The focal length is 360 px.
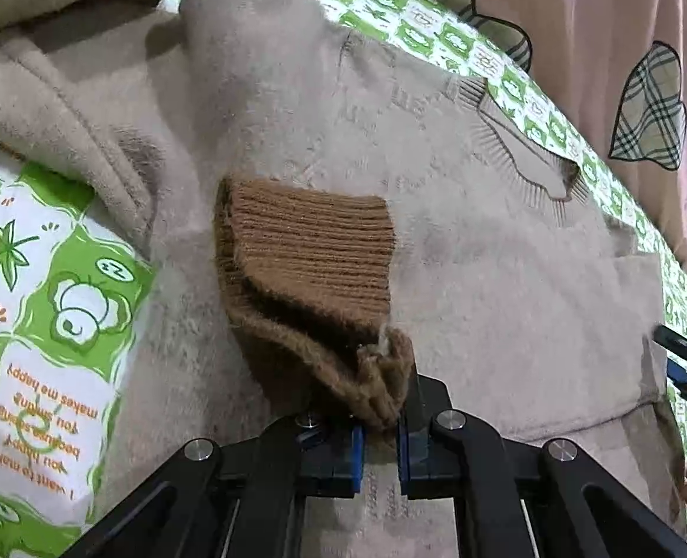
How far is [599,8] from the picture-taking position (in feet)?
0.812

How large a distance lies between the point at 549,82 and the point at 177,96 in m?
0.416

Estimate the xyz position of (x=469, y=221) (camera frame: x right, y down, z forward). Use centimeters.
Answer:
(7.6, -3.4, 21.0)

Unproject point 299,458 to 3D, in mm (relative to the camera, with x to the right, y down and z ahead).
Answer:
(-10, 38, 71)

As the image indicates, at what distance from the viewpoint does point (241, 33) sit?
4.99 inches

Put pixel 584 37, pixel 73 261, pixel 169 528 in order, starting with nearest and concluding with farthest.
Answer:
pixel 169 528 < pixel 73 261 < pixel 584 37

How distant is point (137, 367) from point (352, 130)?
16.0cm

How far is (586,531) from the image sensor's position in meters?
0.040

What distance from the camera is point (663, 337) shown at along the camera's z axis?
0.257 meters

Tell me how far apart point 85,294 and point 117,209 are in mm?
33

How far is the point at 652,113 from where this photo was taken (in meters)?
0.325

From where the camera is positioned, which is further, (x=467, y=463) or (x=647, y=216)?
(x=647, y=216)

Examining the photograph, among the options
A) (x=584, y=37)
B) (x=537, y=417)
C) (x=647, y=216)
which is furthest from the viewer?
(x=647, y=216)

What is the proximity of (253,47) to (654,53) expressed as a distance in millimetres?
482

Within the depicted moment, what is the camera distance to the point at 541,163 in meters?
0.280

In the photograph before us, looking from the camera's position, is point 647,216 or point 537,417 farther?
point 647,216

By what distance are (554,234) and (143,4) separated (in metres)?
0.334

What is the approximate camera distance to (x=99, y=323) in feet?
0.330

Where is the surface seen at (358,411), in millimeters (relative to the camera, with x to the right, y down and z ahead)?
(3, 32, 83)

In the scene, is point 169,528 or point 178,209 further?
point 178,209

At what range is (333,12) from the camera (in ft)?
0.722

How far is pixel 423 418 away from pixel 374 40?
0.837 ft

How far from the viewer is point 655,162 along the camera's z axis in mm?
379
